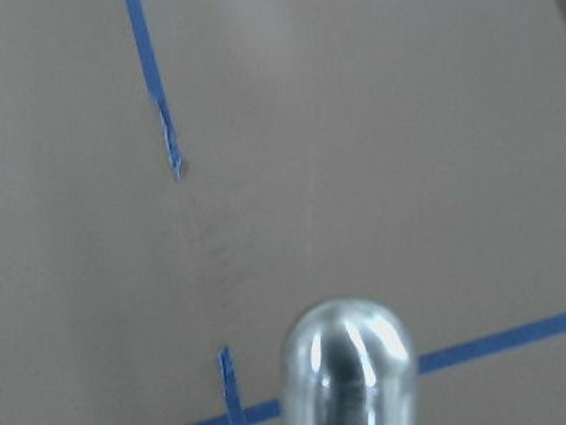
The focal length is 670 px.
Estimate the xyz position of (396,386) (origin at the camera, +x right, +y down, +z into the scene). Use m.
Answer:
(0.021, 0.033, 0.126)

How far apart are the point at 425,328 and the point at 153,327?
158 millimetres

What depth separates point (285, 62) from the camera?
41.5cm

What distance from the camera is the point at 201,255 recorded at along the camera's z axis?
40.2 centimetres

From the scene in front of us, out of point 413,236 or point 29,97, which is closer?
point 413,236

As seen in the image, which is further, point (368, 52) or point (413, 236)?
point (368, 52)

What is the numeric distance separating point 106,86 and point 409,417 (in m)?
0.346

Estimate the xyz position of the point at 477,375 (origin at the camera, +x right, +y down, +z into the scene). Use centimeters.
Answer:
(10.5, 8.8, 36.1)

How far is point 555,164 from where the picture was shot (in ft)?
1.229

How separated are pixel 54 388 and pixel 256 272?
140 millimetres

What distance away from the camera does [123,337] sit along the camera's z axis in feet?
1.317

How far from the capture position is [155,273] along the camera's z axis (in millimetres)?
405

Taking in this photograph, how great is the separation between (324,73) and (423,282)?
0.458 ft

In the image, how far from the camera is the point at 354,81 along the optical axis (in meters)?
0.405

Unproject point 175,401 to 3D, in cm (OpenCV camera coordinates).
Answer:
(-6.2, 10.9, 38.8)

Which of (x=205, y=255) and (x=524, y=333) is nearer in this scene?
(x=524, y=333)

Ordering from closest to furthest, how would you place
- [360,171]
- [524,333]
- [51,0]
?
[524,333]
[360,171]
[51,0]

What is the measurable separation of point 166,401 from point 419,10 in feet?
0.904

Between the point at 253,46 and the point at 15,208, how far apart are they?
182mm

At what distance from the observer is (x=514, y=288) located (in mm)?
366

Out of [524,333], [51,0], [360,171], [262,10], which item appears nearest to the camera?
[524,333]

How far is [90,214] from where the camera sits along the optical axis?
16.55 inches

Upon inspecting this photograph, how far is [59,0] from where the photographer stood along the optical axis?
0.453 metres
